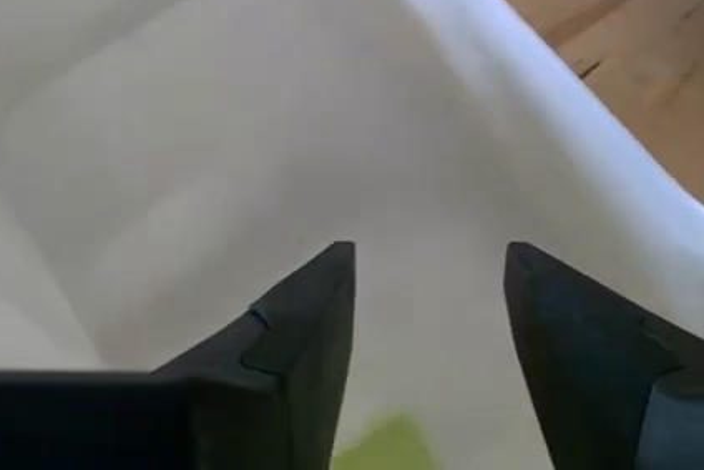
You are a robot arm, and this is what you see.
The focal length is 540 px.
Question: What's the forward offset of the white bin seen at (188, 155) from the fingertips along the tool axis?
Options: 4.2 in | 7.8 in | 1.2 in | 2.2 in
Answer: 2.2 in

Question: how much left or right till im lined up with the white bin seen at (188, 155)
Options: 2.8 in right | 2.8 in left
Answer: 2.8 in left

